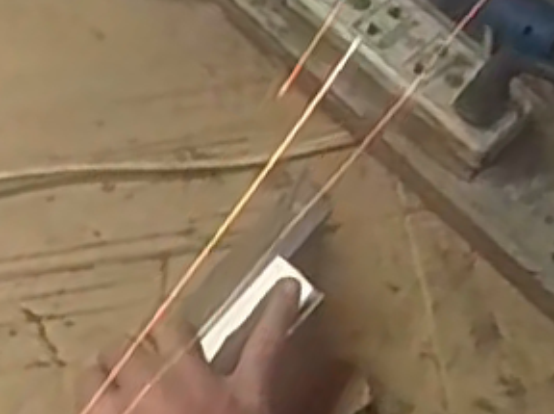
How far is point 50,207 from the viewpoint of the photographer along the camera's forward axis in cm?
61.4

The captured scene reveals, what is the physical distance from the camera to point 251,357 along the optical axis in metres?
0.50

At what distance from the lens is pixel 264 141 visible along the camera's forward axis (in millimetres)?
626

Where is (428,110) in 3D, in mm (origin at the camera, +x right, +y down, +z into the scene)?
(78, -50, 570)

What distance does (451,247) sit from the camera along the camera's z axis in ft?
1.97

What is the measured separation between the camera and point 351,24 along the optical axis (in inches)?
23.31

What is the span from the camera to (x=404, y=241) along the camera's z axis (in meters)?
0.60

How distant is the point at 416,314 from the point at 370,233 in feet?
0.17

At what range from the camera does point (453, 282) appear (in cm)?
59.1

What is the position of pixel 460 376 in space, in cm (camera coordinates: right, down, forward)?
(9.4, 8.7, 56.5)

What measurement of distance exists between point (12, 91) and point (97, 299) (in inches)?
5.72

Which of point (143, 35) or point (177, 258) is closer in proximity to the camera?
point (177, 258)

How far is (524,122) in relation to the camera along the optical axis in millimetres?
585

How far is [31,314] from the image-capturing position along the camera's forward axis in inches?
23.03

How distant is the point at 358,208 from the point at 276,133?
0.07m

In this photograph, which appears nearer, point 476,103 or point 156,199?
point 476,103

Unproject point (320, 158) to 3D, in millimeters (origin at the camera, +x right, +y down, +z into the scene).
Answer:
(24, -27, 615)

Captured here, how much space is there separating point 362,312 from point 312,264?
0.124ft

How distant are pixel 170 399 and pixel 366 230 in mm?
181

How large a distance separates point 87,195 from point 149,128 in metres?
0.06

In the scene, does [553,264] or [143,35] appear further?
[143,35]
